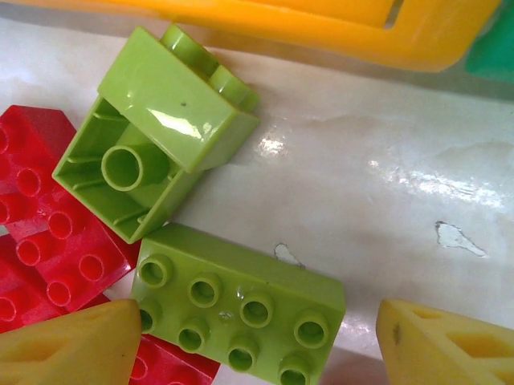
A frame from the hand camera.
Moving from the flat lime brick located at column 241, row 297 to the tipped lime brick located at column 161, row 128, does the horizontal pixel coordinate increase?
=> No.
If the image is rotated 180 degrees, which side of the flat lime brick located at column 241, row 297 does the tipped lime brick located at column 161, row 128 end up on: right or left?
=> Right.
